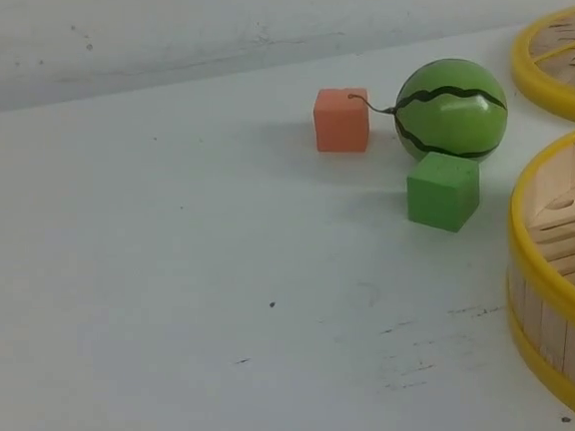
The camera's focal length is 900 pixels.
The distance between the camera and the spot at pixel (529, 274) comes out to 17.0 inches.
The real-world distance between the spot at pixel (562, 358) and the spot at pixel (520, 397) is approximately 1.3 inches.
The camera sees the spot at pixel (486, 307) at a depth of 19.6 inches.
The 3D distance between the spot at pixel (408, 135) and the spot at pixel (486, 307) comes to 5.8 inches.
The estimated depth of the spot at pixel (348, 410) from the camera is 17.6 inches.
